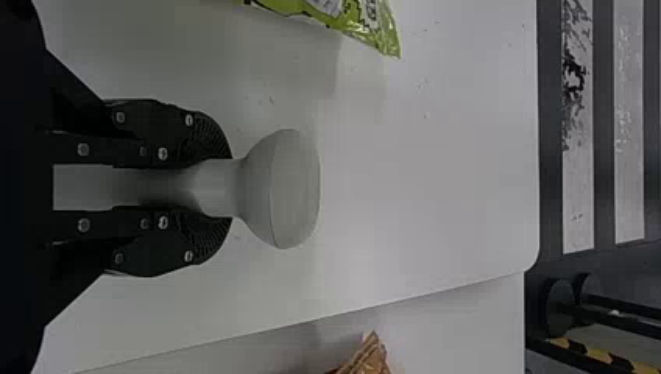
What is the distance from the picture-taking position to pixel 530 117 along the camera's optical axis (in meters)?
0.446

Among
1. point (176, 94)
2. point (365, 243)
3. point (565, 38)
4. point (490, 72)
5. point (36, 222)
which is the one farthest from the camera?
point (565, 38)

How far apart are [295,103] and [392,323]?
0.805 feet

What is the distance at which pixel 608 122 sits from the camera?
2.340 m

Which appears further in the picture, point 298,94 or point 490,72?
point 490,72

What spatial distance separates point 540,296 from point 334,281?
6.594 feet

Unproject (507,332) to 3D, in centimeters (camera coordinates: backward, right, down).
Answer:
(-46.0, 23.5, 20.2)

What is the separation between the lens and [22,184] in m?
0.138

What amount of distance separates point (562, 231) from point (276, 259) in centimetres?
222.4

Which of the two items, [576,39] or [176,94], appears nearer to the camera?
[176,94]

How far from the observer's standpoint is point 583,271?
212.6cm

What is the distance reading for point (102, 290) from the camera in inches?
7.87

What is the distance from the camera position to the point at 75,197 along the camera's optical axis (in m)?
0.199

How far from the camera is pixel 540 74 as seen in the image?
6.174ft

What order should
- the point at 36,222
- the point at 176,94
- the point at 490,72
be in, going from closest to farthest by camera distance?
1. the point at 36,222
2. the point at 176,94
3. the point at 490,72

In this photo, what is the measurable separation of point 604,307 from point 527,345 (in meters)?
1.249

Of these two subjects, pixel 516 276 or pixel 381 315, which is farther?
pixel 516 276

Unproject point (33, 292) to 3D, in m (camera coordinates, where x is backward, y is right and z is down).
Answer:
(-0.139, -0.125, 0.044)

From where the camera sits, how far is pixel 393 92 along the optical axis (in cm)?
32.3

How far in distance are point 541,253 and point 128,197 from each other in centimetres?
212.5

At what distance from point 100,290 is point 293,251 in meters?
0.127

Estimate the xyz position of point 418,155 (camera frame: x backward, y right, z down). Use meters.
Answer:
(-0.339, 0.083, -0.031)

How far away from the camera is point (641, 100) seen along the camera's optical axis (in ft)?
8.714
